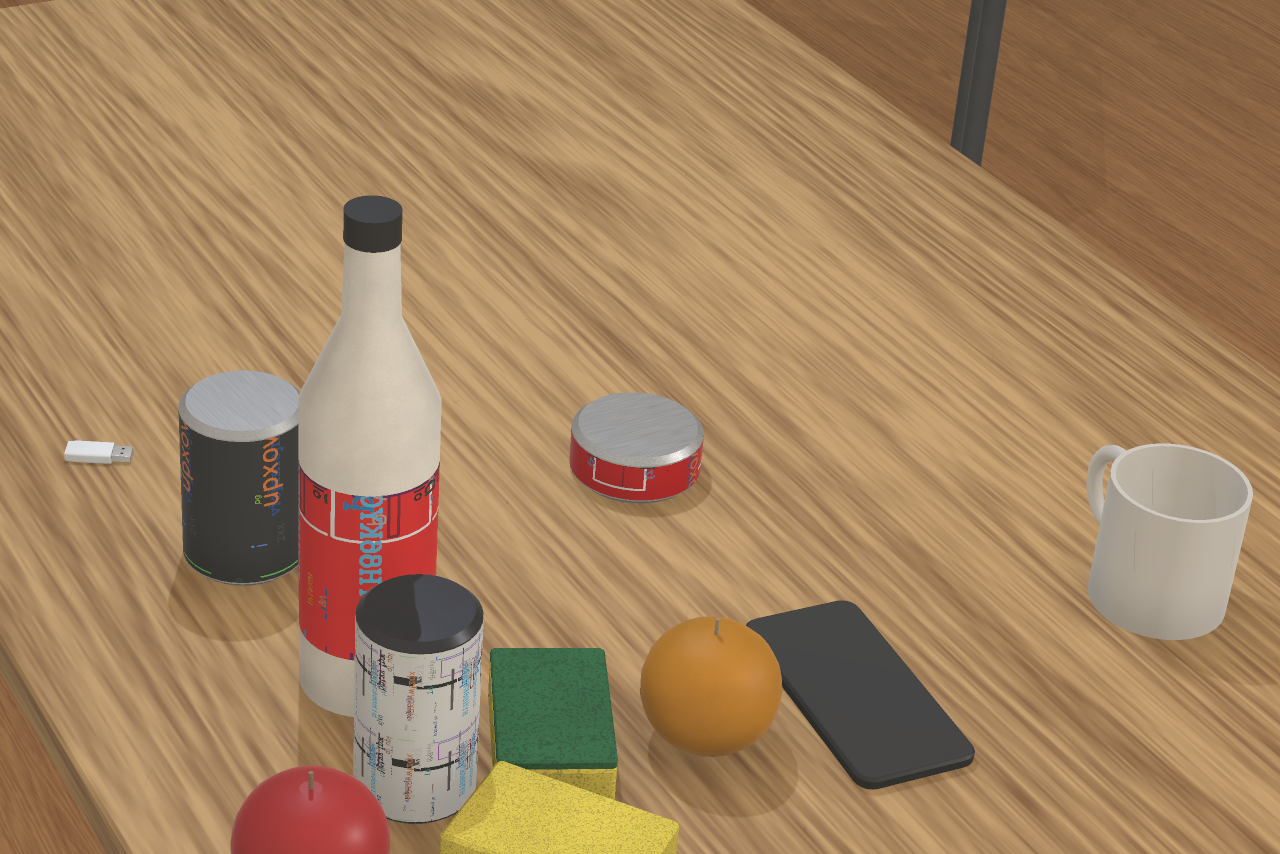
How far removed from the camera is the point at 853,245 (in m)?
1.954

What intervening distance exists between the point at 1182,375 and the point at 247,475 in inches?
27.38

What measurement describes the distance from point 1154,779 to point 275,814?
1.639ft

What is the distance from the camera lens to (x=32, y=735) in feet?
8.065

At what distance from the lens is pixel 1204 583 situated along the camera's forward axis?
154.2 cm

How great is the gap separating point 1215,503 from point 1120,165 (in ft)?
6.972

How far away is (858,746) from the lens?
4.736 feet

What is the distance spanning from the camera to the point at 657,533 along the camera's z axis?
161.8cm

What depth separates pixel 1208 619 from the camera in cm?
156.2

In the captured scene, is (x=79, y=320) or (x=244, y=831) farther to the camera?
(x=79, y=320)

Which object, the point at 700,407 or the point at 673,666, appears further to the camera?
the point at 700,407

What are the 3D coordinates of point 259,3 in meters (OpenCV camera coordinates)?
(-0.331, -0.368, 2.252)

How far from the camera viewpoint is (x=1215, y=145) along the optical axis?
372.3 cm

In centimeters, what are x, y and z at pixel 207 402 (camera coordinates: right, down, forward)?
(-25.2, -1.4, 150.7)

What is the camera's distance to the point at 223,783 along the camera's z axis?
1393 millimetres

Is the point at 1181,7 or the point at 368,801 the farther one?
the point at 1181,7

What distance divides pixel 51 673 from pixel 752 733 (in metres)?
0.398
